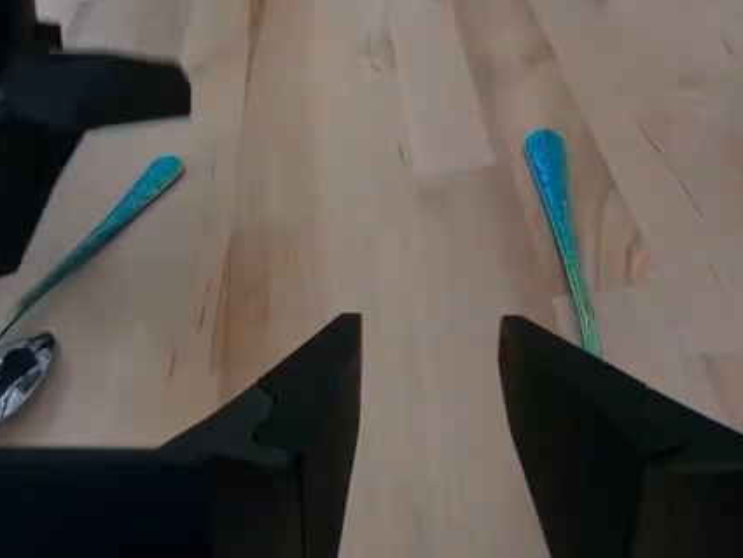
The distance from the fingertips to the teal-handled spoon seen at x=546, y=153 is 19.6 cm.
